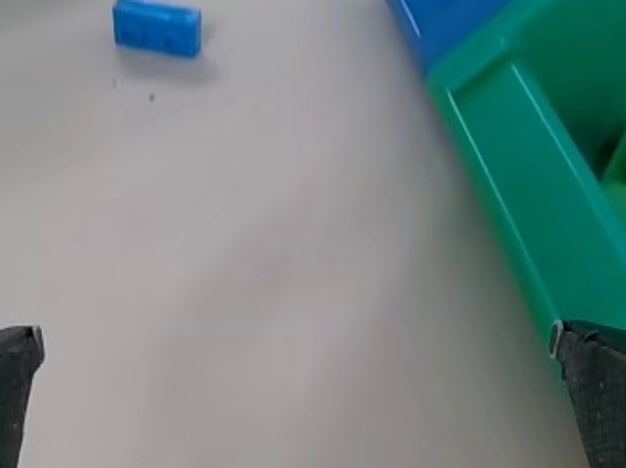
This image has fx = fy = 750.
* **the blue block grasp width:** 1.8 centimetres
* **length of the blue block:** 3.4 centimetres
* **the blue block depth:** 28.1 centimetres
